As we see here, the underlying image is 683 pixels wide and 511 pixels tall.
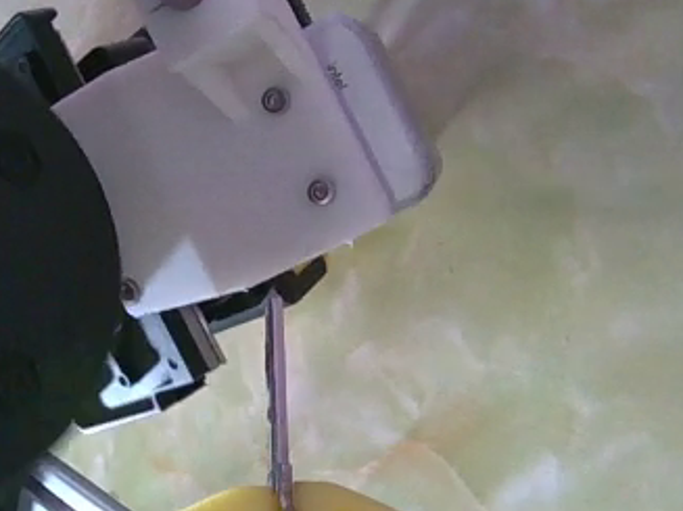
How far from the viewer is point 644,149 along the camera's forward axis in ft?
0.705

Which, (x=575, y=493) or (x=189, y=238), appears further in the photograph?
(x=575, y=493)

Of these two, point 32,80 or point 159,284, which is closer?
point 159,284

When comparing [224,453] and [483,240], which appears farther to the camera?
[224,453]

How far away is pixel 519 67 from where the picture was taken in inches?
9.58

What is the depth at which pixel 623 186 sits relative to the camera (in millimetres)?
217

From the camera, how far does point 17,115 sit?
0.314ft

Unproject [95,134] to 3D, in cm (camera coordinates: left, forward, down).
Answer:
(4.7, 15.1, -2.3)

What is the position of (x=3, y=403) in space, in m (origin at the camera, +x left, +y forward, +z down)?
(0.038, 0.088, 0.017)

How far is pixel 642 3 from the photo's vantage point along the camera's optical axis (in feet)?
0.719

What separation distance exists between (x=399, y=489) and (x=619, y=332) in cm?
8.4

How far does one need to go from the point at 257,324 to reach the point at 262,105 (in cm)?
16.4

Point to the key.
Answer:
(274, 395)

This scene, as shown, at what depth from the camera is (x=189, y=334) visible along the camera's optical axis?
194 mm

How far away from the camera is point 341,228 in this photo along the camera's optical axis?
0.521 feet

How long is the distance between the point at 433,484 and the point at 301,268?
7.5 cm

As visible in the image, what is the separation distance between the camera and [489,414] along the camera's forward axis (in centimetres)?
23.7

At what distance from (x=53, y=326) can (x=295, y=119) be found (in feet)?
0.239
